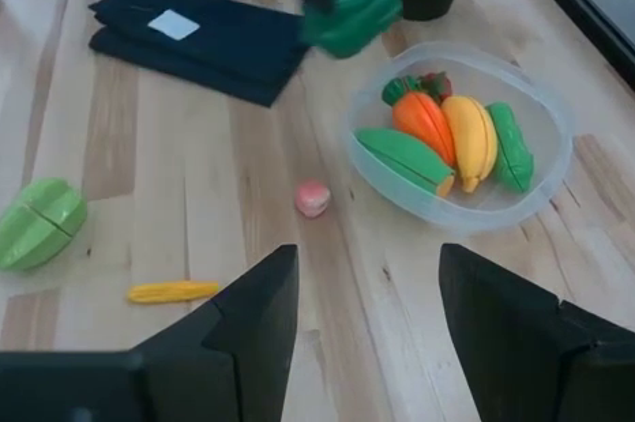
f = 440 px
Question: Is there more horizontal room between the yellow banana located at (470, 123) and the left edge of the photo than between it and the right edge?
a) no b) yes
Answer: b

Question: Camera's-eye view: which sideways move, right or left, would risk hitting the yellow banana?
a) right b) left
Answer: a

